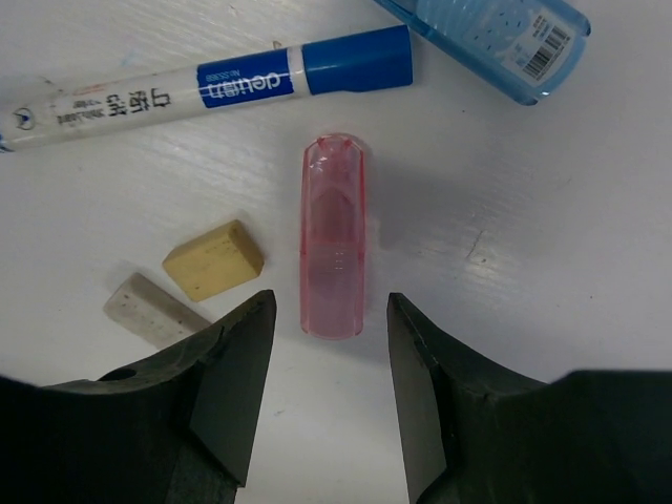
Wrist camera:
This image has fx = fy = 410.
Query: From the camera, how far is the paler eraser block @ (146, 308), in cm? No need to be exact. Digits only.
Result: 17
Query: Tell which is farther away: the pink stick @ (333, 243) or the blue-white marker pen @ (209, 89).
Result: pink stick
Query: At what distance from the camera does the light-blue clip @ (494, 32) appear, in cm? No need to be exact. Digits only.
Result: 11
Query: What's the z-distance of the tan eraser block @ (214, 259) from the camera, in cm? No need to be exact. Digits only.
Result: 16
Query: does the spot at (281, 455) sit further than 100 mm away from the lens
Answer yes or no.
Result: yes
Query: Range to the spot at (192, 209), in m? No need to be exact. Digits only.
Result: 0.16
